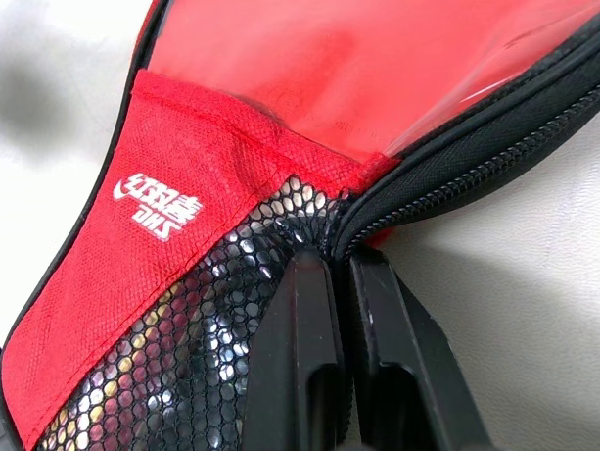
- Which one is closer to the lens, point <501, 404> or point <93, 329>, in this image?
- point <501, 404>
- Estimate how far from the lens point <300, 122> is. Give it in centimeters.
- 11.3 cm
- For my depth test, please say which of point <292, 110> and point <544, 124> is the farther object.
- point <292, 110>
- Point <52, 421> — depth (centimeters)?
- 11.3 cm
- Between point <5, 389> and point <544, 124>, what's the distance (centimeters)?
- 16.3 cm
